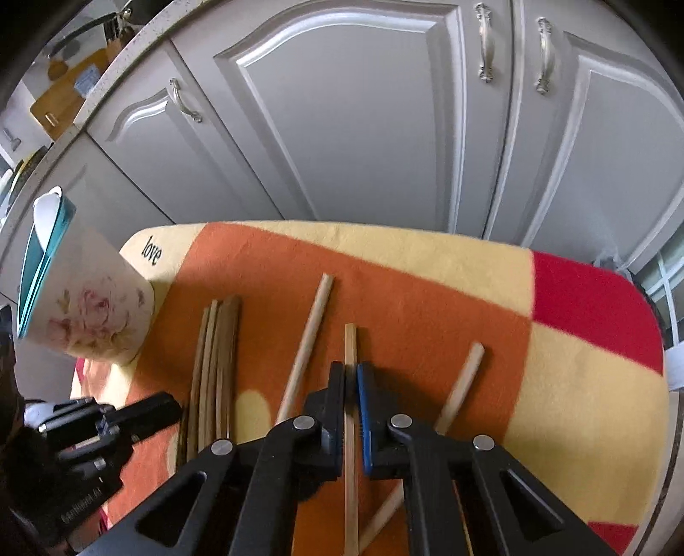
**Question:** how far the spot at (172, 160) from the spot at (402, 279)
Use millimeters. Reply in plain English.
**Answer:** Between the spot at (172, 160) and the spot at (402, 279), the distance is 600 mm.

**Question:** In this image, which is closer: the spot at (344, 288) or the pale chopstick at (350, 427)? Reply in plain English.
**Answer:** Between the spot at (344, 288) and the pale chopstick at (350, 427), the one more in the foreground is the pale chopstick at (350, 427).

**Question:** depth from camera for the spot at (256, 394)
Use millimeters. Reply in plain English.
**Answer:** The z-distance from the camera to the spot at (256, 394) is 137 mm.

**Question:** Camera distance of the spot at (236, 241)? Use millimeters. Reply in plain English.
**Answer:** The camera sees the spot at (236, 241) at a depth of 189 mm.

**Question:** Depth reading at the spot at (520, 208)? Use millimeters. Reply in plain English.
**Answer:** From where the picture was taken, the spot at (520, 208) is about 355 mm away.

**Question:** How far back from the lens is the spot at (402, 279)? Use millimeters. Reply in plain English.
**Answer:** Relative to the camera, the spot at (402, 279) sits at a depth of 142 mm.

